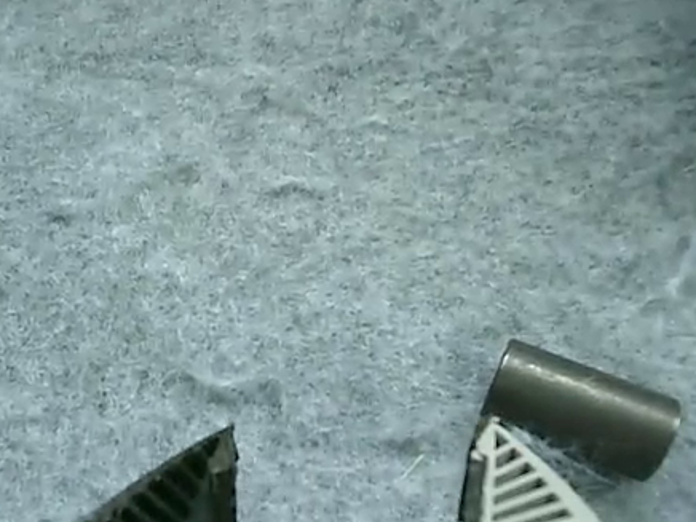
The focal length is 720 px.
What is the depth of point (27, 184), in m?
0.20
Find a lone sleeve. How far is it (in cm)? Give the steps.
Position in the image: (583, 409)
Opposite edges: (567, 452), (598, 370)
Size in the image = √((598 - 567)² + (452 - 370)²) = 88 px
True size ≈ 1.8 cm
Depth = focal length · true size / size in the image = 720 · 1.8 / 88 = 14.7 cm
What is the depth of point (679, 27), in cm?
17.5
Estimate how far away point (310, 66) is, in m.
0.19
